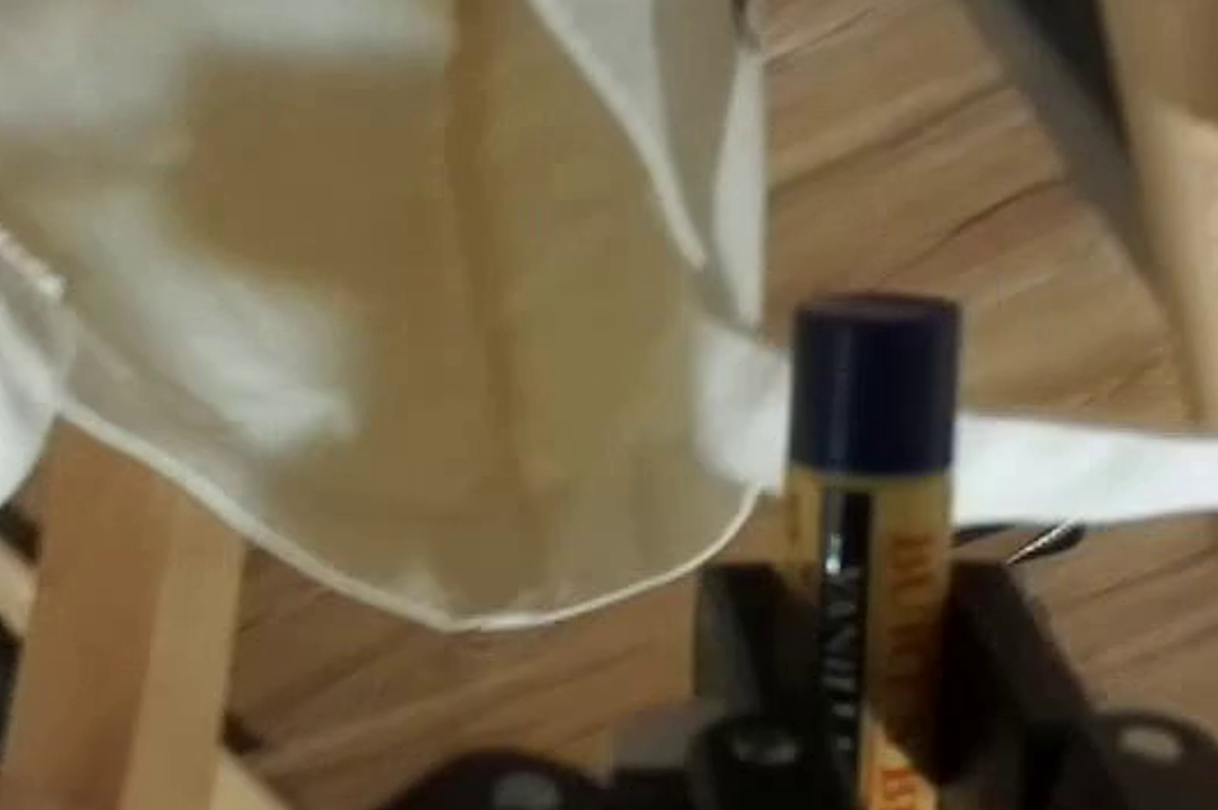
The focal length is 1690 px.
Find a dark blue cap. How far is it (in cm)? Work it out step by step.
Pixel: (878, 344)
Opposite edges: (871, 475), (879, 296)
Apparent size = sqrt((879 - 871)^2 + (475 - 296)^2) = 179 px
Real size ≈ 1.7 cm
Depth = focal length * real size / apparent size = 1690 * 1.7 / 179 = 16.1 cm
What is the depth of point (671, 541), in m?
0.324
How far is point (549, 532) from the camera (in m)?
0.340
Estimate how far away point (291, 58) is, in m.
0.404
